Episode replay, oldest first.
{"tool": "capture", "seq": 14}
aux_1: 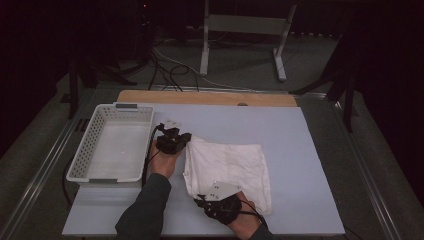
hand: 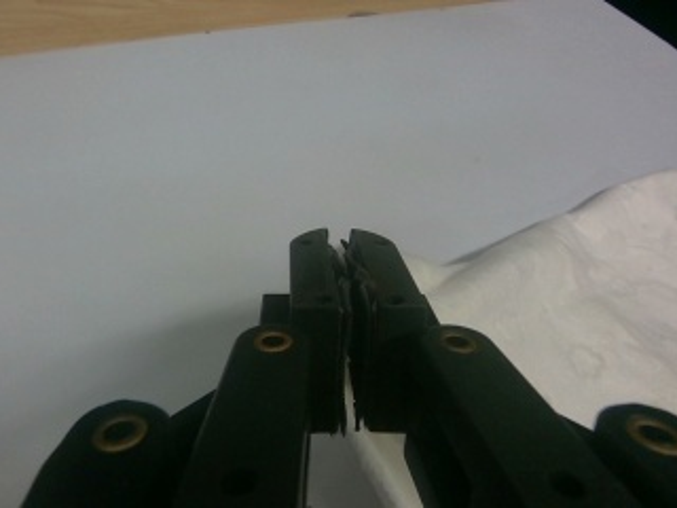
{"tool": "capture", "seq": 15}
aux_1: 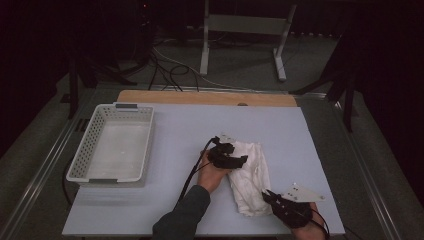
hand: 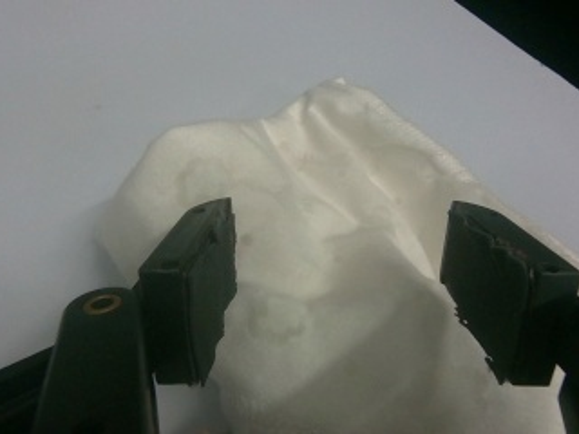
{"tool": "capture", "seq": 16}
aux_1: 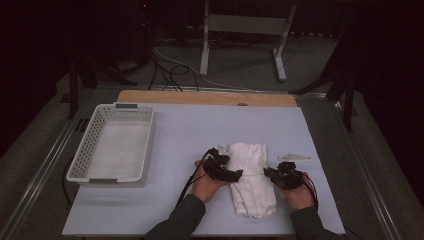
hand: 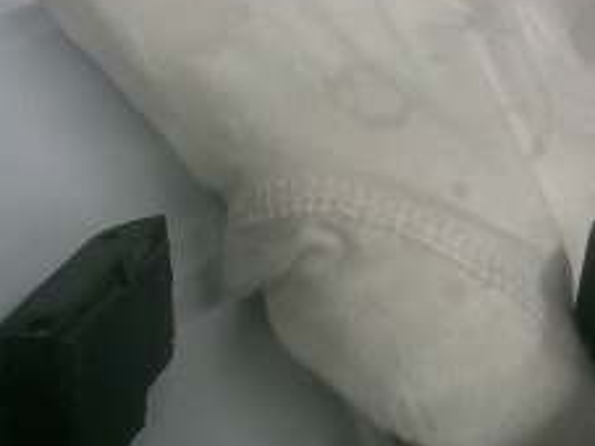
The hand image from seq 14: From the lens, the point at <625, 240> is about twenty-six centimetres away.
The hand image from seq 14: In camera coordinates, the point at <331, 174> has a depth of twenty-three centimetres.
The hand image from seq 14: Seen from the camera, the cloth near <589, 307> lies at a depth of twenty-one centimetres.
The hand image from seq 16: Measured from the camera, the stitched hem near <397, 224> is eight centimetres away.
